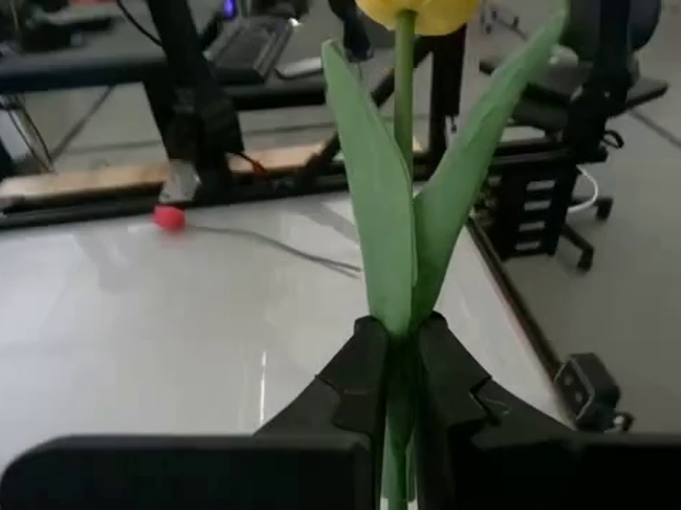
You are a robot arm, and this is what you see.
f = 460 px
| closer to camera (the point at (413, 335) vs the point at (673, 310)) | The point at (413, 335). |
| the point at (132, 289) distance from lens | 58.8 cm. |
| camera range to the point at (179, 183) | 74.1 cm. |
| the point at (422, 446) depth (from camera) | 7.6 cm. |
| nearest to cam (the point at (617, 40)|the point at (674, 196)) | The point at (617, 40). |
